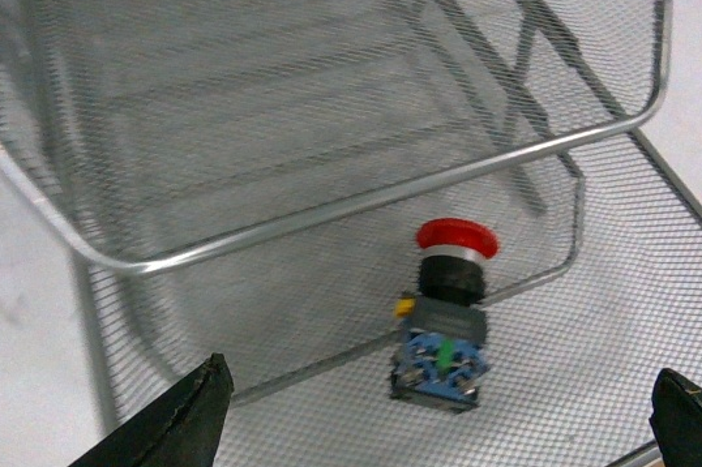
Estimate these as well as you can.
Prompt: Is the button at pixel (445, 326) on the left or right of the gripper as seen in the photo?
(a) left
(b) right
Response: (b) right

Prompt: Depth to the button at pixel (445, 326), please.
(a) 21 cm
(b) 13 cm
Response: (a) 21 cm

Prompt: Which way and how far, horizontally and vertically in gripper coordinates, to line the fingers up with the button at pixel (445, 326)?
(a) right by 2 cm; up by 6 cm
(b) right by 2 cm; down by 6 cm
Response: (b) right by 2 cm; down by 6 cm

